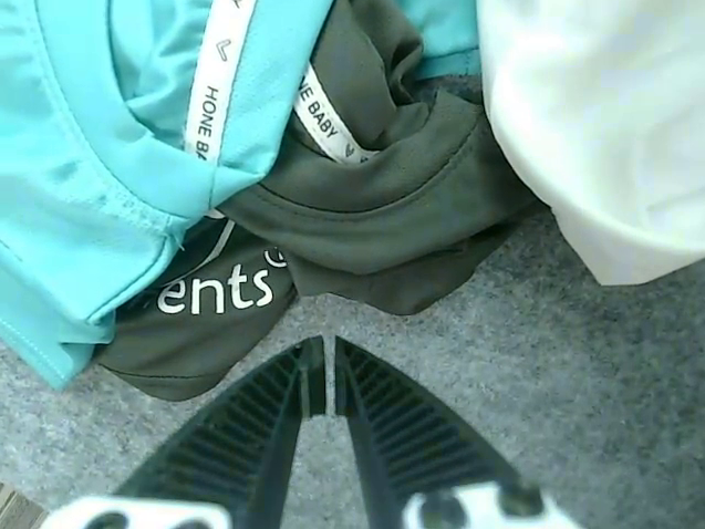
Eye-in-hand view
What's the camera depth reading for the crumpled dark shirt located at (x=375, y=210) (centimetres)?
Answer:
16.9 centimetres
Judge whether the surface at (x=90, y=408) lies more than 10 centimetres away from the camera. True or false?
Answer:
True
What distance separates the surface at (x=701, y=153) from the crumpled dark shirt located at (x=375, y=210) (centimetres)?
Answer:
9.5 centimetres
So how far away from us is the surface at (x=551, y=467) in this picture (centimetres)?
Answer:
23.1 centimetres
